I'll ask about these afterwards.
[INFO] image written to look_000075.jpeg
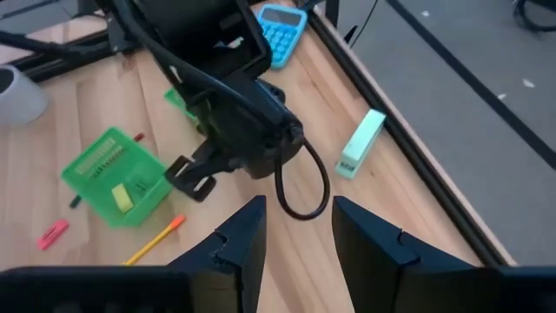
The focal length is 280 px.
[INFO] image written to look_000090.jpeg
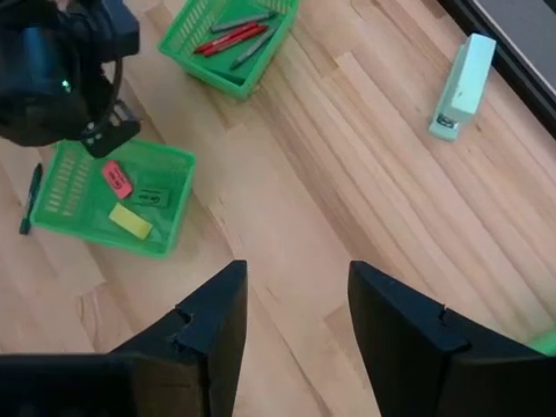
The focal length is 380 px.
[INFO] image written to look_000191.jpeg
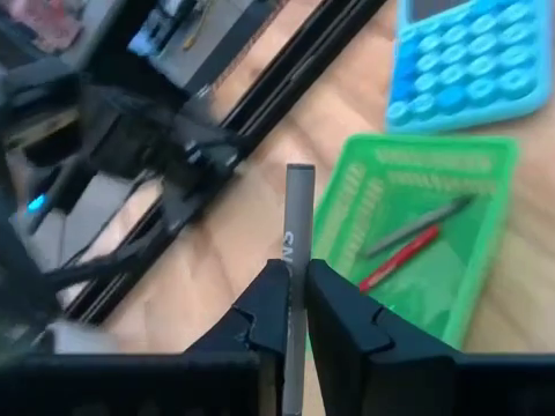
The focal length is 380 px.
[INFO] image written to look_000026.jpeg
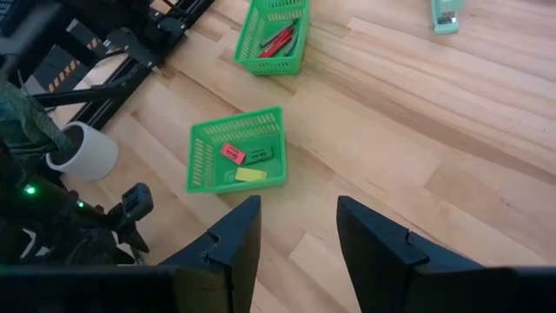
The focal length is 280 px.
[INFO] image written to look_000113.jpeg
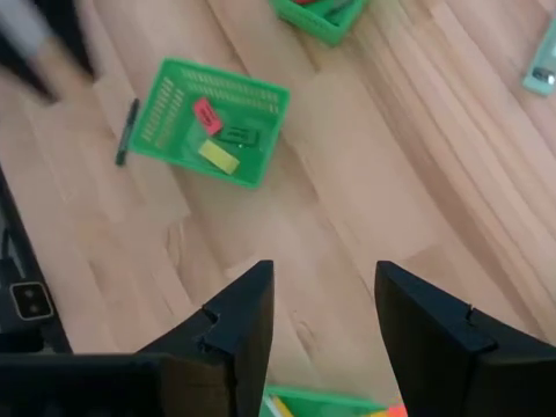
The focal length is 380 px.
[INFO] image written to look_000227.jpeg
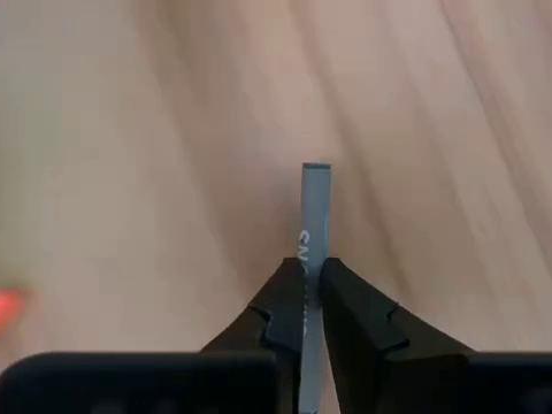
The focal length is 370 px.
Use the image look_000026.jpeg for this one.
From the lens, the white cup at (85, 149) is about 0.498 m away.
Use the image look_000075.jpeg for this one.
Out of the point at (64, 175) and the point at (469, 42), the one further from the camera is the point at (469, 42).
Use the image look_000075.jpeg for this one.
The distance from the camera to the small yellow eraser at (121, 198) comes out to 0.469 m.
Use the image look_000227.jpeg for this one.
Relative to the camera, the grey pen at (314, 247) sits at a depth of 0.103 m.
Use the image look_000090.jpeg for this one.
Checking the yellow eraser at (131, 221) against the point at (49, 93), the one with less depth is the point at (49, 93).
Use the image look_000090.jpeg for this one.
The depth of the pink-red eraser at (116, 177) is 0.433 m.
